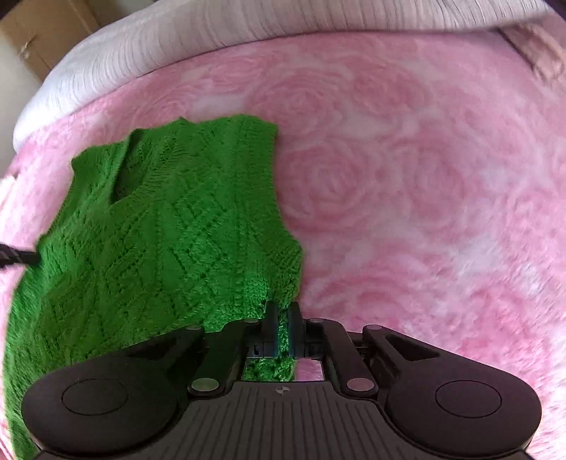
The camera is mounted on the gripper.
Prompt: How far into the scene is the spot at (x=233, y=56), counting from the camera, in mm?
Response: About 379 millimetres.

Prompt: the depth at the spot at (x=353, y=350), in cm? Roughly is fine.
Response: About 8 centimetres.

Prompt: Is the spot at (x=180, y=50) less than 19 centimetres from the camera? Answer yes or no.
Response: No.

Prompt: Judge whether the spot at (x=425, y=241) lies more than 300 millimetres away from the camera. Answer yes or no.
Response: No.

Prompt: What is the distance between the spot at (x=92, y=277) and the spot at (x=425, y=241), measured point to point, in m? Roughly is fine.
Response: About 0.31 metres.

